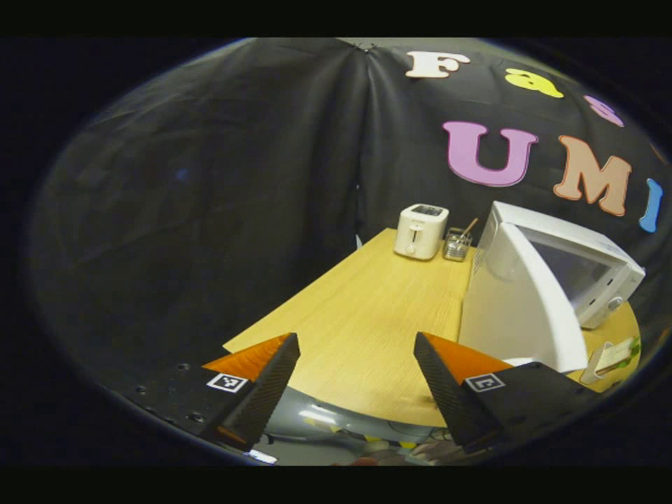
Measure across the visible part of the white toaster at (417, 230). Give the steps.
Real size ≈ 13.1 cm
Opposite edges: (397, 225), (441, 236)
Size in the image = √((441 − 397)² + (236 − 225)²) = 45 px
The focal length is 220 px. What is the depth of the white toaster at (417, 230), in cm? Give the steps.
Distance from the camera = focal length × real size ÷ size in the image = 220 × 13.1 ÷ 45 = 64.0 cm
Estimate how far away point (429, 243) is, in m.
0.616
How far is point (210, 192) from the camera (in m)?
0.411
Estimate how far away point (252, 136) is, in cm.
43.6
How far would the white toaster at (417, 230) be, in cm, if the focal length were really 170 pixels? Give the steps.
Distance from the camera = focal length × real size ÷ size in the image = 170 × 13.1 ÷ 45 = 49.5 cm
